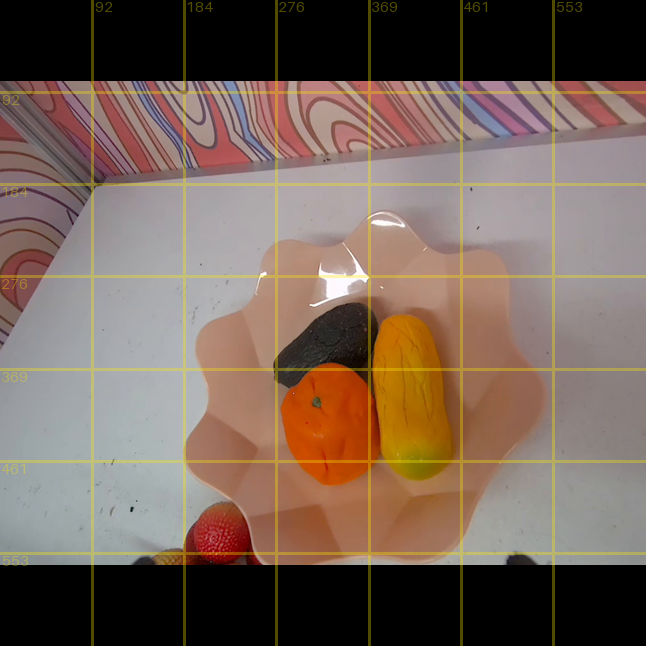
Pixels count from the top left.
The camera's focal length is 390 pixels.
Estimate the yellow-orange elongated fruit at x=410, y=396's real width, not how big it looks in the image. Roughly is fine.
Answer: Around 0.05 metres across.
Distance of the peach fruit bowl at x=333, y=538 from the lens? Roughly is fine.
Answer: I'd estimate 0.25 metres.
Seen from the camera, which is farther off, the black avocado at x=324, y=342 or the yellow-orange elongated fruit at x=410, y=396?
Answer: I'd go with the black avocado.
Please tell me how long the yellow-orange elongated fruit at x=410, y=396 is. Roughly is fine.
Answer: My estimate is 0.11 metres.
